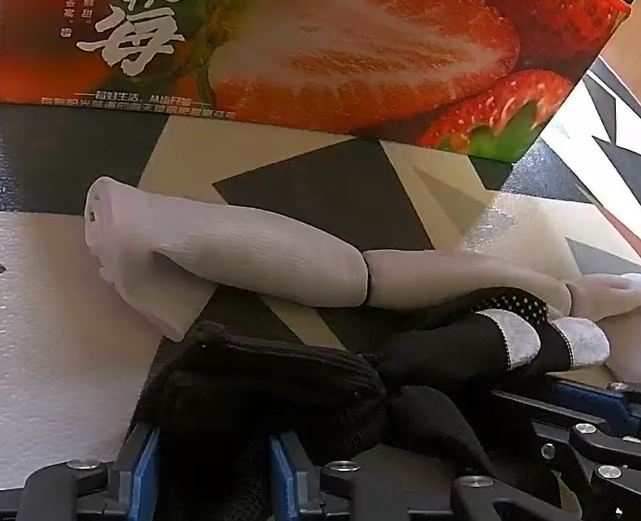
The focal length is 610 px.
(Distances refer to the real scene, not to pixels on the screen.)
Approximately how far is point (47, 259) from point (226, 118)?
4.74 inches

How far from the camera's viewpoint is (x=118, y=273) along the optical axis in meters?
0.173

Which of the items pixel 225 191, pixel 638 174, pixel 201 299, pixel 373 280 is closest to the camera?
pixel 201 299

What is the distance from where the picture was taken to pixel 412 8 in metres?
0.255

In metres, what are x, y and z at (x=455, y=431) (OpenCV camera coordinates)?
(0.042, 0.050, 0.174)

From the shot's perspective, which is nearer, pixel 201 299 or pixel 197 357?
pixel 197 357

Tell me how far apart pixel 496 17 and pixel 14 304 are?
0.247m

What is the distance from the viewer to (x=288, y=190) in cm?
26.7

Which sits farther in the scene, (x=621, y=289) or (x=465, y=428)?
(x=621, y=289)

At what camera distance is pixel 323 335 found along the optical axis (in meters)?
0.224

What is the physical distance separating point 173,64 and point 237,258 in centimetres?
10.4

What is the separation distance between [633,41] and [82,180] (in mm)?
762

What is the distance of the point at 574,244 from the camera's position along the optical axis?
1.145ft

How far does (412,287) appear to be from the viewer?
22.9 cm

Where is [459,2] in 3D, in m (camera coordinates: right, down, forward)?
(0.068, -0.118, 0.259)

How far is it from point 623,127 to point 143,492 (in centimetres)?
58.8

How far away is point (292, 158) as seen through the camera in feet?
0.928

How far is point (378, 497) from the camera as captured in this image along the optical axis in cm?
9.4

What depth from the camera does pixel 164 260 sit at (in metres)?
0.181

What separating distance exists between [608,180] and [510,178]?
0.137 metres

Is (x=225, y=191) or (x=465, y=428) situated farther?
(x=225, y=191)

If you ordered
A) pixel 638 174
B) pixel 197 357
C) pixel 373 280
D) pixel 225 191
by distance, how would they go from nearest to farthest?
pixel 197 357 → pixel 373 280 → pixel 225 191 → pixel 638 174

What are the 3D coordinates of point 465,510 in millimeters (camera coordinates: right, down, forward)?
(24, 39, 89)
